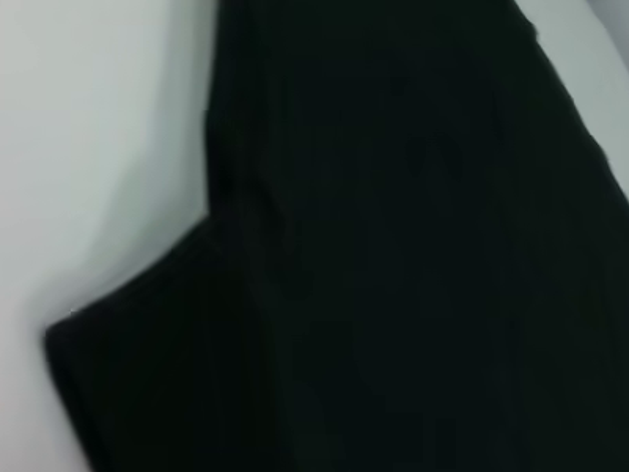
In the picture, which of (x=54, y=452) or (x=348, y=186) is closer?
(x=54, y=452)

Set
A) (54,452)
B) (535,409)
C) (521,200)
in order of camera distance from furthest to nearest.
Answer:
(521,200) > (535,409) > (54,452)

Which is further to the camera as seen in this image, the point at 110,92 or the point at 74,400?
the point at 110,92

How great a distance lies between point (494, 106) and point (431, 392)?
246 mm

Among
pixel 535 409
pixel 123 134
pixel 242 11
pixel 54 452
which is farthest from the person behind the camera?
pixel 535 409

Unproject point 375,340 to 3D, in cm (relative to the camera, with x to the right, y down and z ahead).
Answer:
(2.1, 3.6, 33.5)

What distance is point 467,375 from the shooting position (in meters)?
0.40

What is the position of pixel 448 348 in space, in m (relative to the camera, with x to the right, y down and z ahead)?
(0.053, 0.045, 0.390)

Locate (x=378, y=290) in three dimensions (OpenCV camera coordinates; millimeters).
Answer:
(23, 20, 351)

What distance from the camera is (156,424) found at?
0.738 ft

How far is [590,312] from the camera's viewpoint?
23.29 inches

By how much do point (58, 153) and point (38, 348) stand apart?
0.05 meters

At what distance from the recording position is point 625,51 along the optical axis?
3.495ft

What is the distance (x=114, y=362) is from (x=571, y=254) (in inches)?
16.99

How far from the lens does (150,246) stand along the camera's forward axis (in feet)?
0.81

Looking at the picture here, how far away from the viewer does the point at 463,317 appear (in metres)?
0.41

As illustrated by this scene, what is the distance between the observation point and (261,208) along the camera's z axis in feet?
0.96

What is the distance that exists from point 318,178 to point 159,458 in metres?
0.14

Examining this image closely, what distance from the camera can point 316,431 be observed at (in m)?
0.28

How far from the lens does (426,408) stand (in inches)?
13.98

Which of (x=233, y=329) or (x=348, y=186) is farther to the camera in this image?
(x=348, y=186)

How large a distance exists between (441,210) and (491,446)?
0.10 m

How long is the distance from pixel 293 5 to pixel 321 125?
4.9 cm
